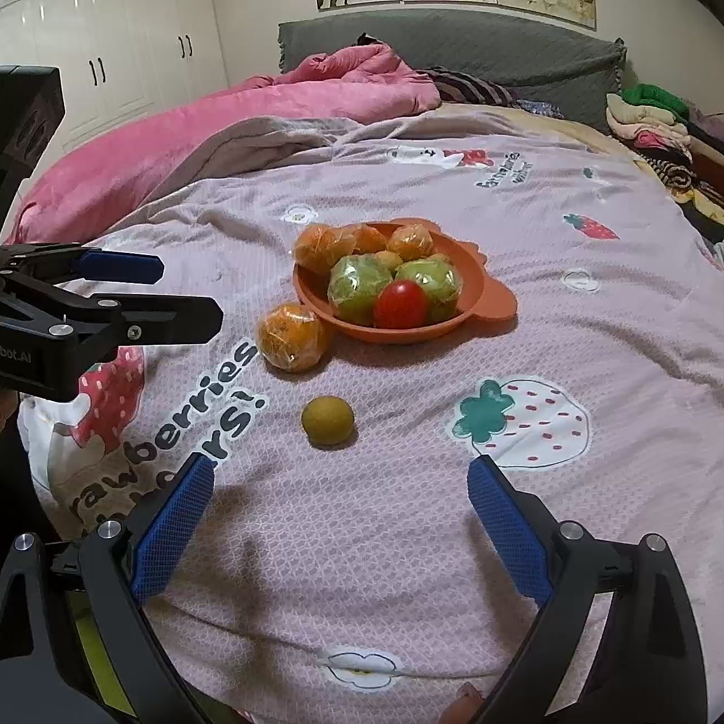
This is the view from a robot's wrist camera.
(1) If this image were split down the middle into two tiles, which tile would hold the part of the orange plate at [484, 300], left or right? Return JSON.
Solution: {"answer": "right"}
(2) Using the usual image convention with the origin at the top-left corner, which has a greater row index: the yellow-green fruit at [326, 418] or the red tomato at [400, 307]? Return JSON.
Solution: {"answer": "the yellow-green fruit"}
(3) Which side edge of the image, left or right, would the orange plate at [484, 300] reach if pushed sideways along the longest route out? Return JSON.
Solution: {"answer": "left"}
